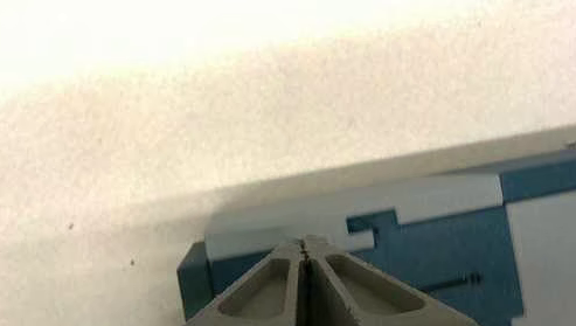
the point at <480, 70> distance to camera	0.265 m
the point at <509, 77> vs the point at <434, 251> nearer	the point at <434, 251>
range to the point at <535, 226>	0.172 m
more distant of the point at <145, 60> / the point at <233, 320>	the point at <145, 60>
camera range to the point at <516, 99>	0.267 m
